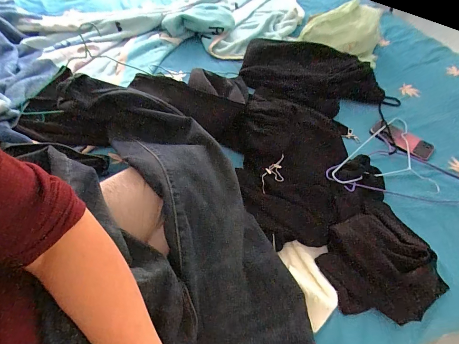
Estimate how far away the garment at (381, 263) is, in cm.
49.5
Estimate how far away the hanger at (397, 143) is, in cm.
66.9
